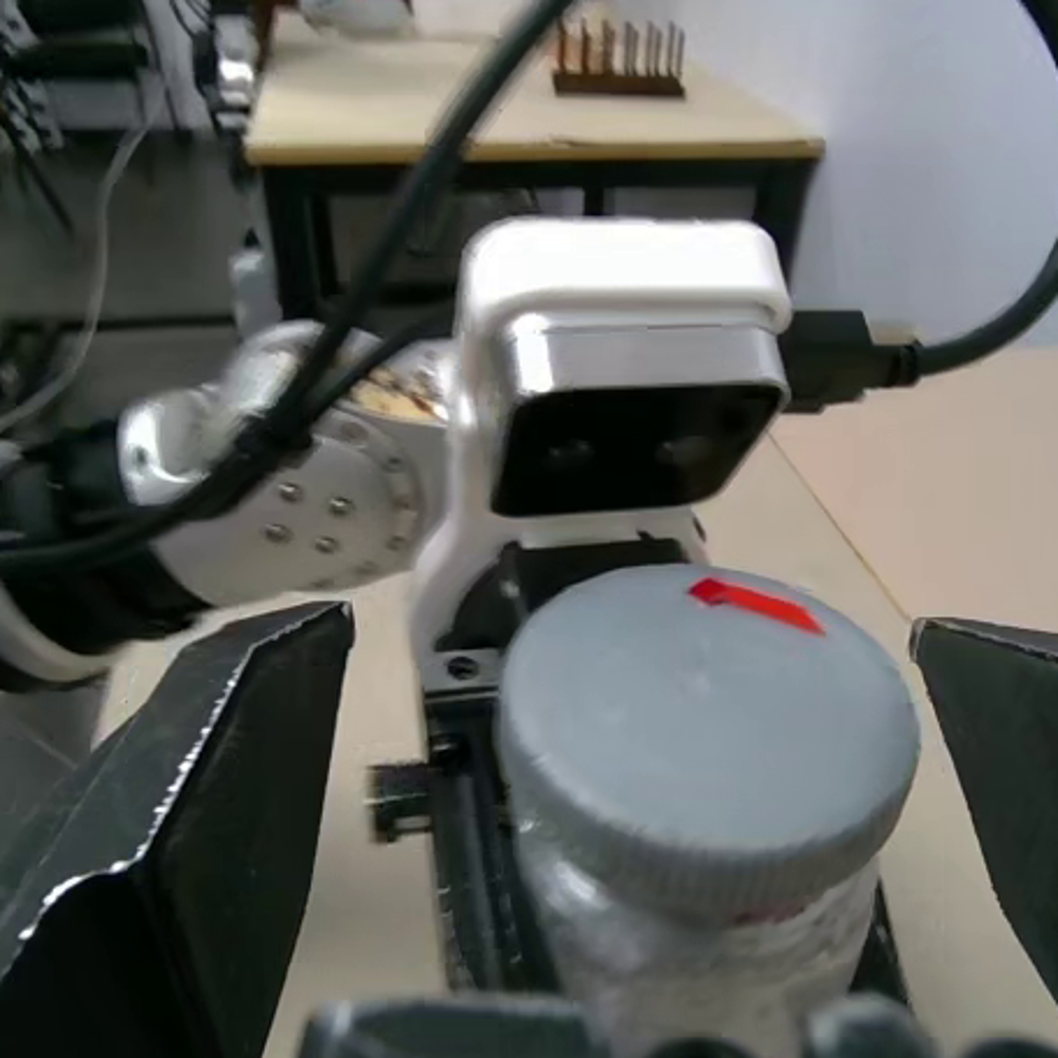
[INFO] the lid at (708, 734) width across: 1.7 inches
[INFO] the lid at (708, 734) camera range: 3.8 inches
